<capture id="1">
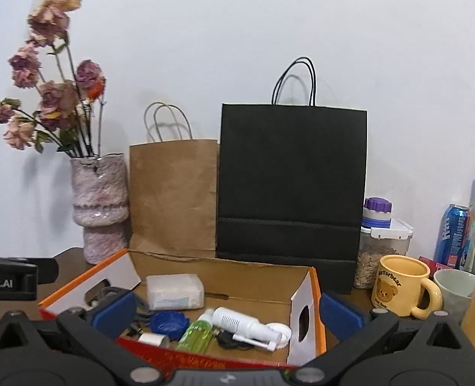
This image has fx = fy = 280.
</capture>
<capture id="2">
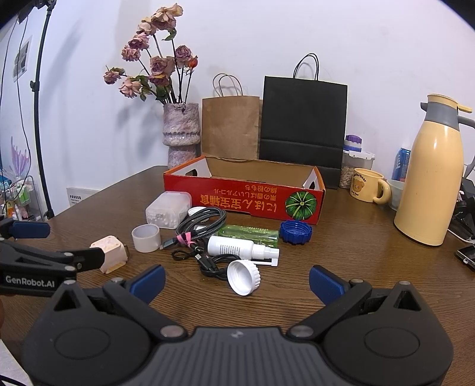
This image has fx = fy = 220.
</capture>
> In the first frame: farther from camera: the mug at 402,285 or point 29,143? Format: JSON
{"estimate": "point 29,143"}
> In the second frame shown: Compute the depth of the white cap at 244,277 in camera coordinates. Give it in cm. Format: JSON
{"estimate_cm": 25.1}
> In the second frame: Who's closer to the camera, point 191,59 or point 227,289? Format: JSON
{"estimate": "point 227,289"}
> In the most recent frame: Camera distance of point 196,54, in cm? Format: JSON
{"estimate_cm": 67.0}
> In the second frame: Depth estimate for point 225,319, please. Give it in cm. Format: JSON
{"estimate_cm": 21.5}
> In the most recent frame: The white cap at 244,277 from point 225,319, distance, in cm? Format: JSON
{"estimate_cm": 5.6}
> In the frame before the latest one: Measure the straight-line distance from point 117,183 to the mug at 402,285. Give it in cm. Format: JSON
{"estimate_cm": 58.5}
